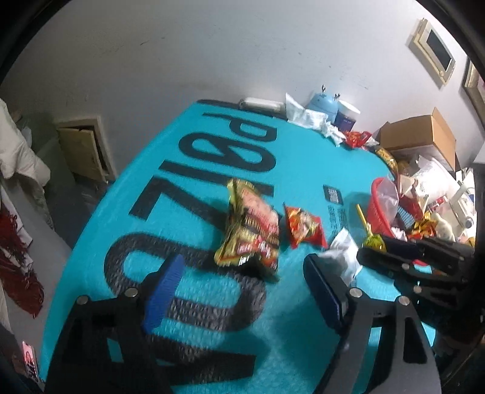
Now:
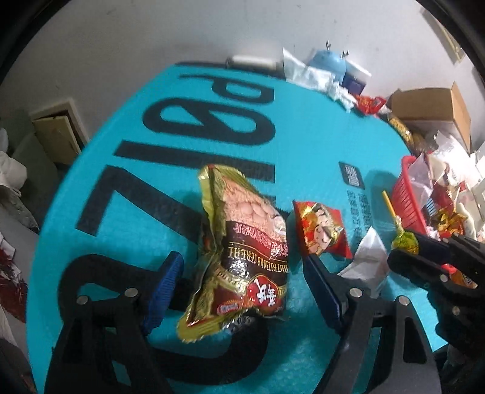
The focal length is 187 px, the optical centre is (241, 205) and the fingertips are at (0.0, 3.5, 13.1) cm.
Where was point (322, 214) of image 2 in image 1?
[304, 214]
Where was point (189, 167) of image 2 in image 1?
[214, 183]
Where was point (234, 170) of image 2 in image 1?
[247, 185]
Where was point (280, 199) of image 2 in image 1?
[276, 208]
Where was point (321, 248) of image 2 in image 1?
[302, 235]
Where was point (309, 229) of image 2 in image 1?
[295, 223]
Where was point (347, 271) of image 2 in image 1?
[324, 257]
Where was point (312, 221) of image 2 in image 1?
[297, 219]
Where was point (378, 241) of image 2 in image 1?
[349, 238]
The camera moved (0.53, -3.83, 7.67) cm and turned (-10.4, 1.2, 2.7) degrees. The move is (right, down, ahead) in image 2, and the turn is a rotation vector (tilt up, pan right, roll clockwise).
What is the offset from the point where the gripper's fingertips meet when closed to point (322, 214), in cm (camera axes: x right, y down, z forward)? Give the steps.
Same point in image 1: (304, 214)
Lens distortion: small
With the camera's turn undone = (304, 214) rotated by (10.4, -1.2, -2.7) degrees = (300, 177)
Parallax in y = 177 - 214 = -37 px
Pixels from centre = 177 - 205 = -28 px
Depth = (focal length * move down - pixels from centre * move ahead) / parallax = (187 * (-3.83) - (-28) * 7.67) / (-37) = (-716.21 - (-214.76)) / (-37) = -501.45 / (-37) = 13.6 cm
Right of the camera: about 6.3 cm
Down from the camera: about 0.7 cm
From the fingertips = (right, down, depth) - fingertips = (6.3, 0.7, 13.6) - (0.0, 3.5, 13.1) = (6.3, -2.8, 0.5) cm
Between the fingers? no
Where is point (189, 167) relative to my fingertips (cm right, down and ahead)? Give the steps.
Same point in image 1: (214, 183)
Lens distortion: too large to triangulate
Depth: about 17.0 cm
Right of the camera: about -5.0 cm
Down from the camera: about -3.6 cm
From the fingertips = (right, down, depth) - fingertips = (-5.0, -3.6, 17.0) - (0.0, 3.5, 13.1) = (-5.0, -7.1, 3.9) cm
Between the fingers? no
